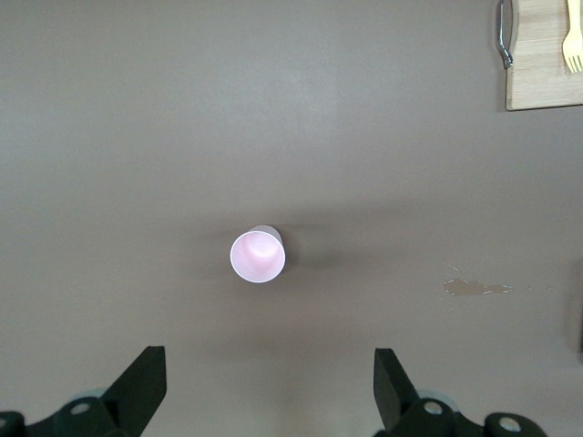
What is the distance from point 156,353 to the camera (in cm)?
14.5

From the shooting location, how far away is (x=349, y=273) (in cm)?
58.2

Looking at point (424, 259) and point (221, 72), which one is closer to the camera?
point (221, 72)

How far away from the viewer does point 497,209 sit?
1.812 feet

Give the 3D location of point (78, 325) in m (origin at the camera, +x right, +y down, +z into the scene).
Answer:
(-0.376, 0.180, 0.611)

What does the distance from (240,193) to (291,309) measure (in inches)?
8.42

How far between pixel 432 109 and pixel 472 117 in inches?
2.43

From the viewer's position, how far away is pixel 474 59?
1.646ft

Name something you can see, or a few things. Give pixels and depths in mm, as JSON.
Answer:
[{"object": "small spill stain", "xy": [474, 288], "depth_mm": 583}]

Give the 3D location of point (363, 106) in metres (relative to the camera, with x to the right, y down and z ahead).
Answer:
(0.101, -0.172, 0.520)

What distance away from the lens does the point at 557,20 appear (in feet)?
1.59

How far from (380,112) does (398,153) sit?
2.65 inches

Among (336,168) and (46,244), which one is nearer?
(336,168)

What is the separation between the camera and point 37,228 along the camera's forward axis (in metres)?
0.57

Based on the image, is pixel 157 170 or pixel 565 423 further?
pixel 565 423

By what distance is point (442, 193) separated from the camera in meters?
0.55

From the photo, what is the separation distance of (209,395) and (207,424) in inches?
2.53

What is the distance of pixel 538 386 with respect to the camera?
2.047 feet
